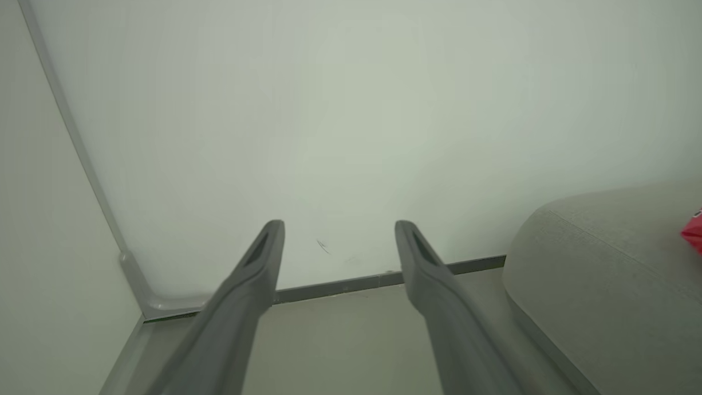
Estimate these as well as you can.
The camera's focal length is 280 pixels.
is the pale wall at (346,105) further away than 60 in from cam
No

camera to the spot at (481,262) distance pls
[inches]
~36 in

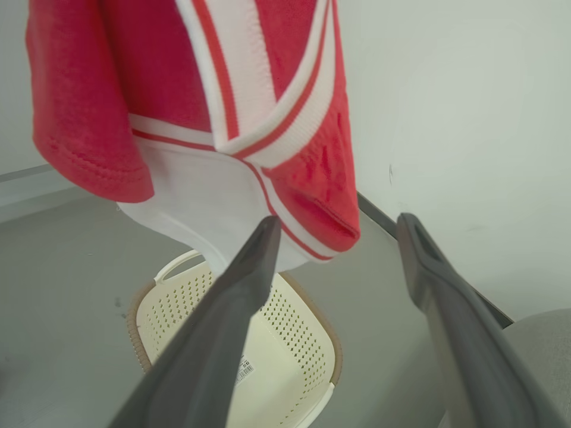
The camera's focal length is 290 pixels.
is the spot at (58,357) further away than 10 in from cam
Yes

camera to the spot at (473,268) distance pls
[inches]
~27 in

